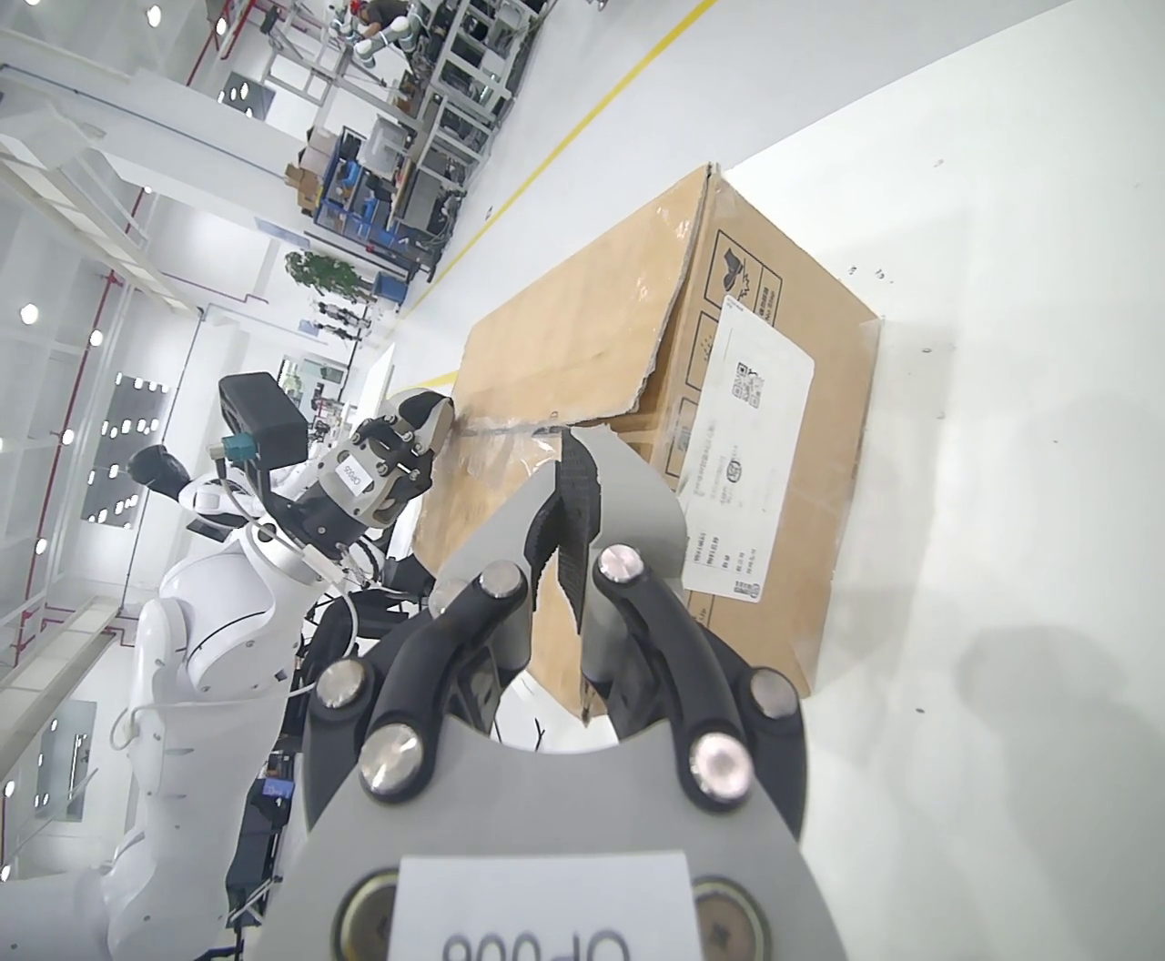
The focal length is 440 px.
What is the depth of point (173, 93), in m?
4.202
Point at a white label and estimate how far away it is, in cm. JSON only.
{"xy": [738, 465], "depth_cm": 19.5}
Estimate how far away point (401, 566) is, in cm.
221.3
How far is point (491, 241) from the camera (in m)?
3.459
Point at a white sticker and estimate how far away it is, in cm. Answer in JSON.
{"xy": [349, 471], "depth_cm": 34.3}
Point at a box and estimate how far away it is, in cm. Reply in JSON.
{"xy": [612, 338], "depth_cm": 19.9}
